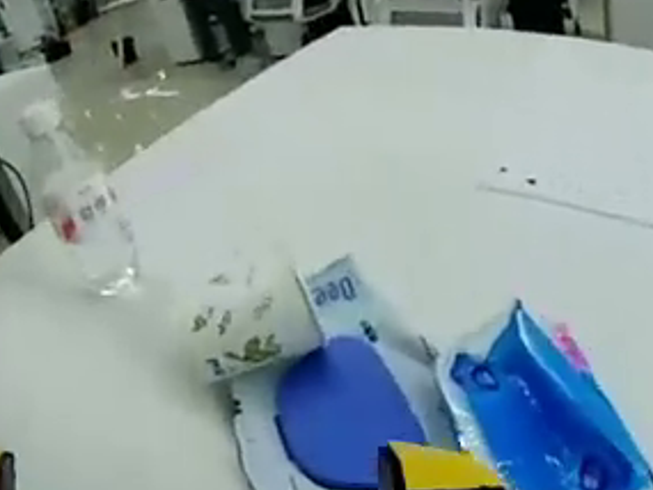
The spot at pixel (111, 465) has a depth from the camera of 0.26 meters.
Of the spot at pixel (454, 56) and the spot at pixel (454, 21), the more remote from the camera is the spot at pixel (454, 21).
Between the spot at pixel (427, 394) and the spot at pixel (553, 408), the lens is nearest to the spot at pixel (553, 408).
